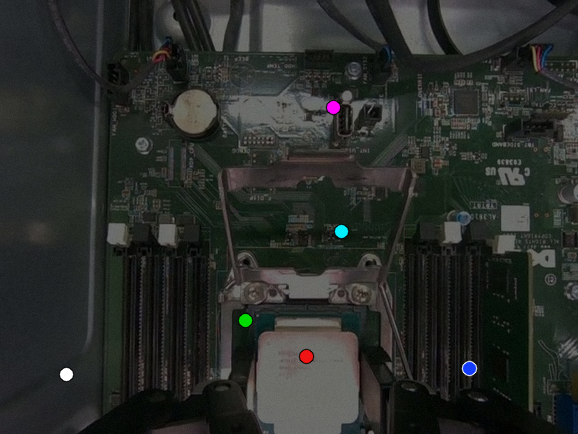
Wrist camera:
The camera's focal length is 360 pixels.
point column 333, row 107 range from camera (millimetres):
164
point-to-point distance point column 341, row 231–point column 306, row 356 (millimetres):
56
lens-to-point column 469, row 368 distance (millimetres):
157
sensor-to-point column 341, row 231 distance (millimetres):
162
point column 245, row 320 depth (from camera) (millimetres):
160
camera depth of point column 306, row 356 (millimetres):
148
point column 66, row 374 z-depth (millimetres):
138
